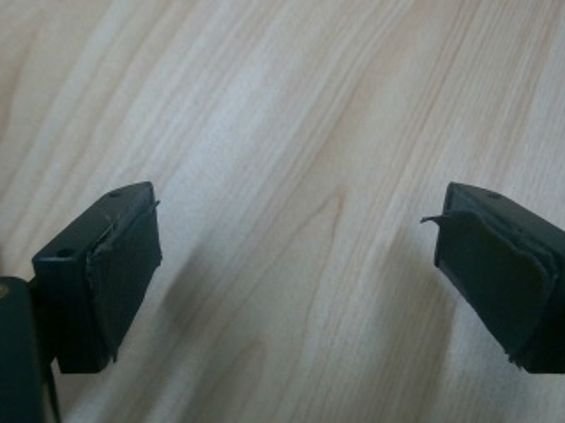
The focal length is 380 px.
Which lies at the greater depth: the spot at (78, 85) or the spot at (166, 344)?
spot at (78, 85)

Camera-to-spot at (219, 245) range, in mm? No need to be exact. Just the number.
111

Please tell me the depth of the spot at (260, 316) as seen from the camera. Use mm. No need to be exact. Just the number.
103

